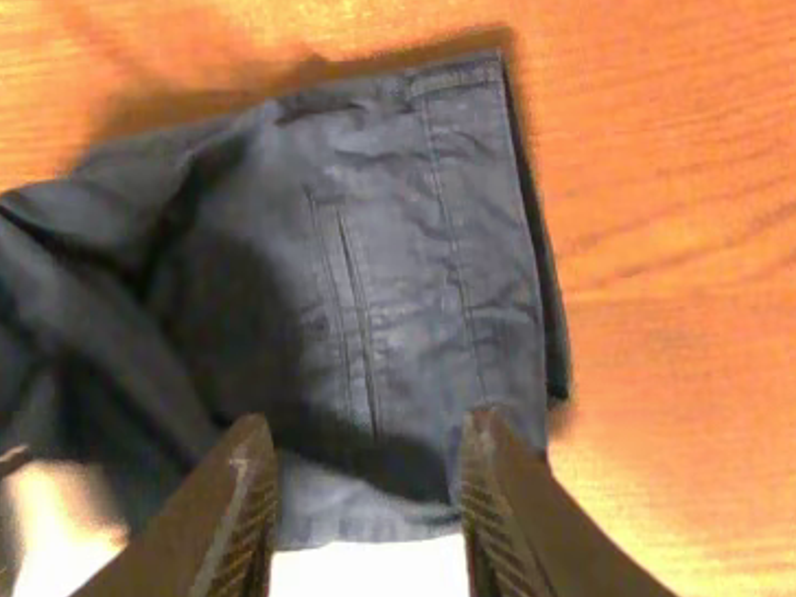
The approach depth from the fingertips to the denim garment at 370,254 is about 28cm.
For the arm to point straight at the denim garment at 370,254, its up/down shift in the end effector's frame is 12cm down.
